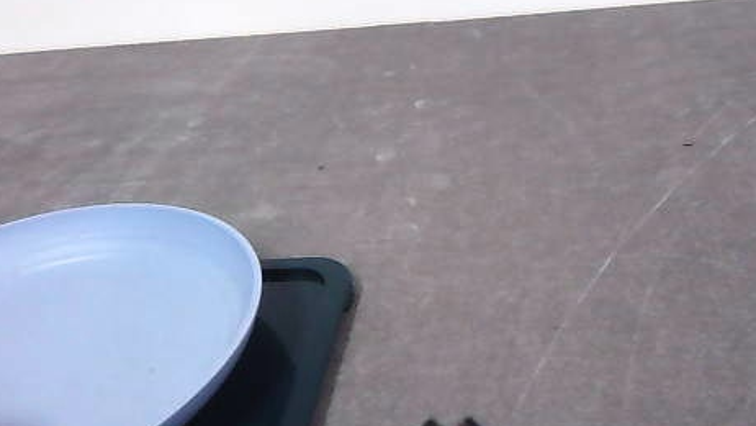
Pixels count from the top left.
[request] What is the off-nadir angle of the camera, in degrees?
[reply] about 60 deg
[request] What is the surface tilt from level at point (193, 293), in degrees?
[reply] about 16 deg
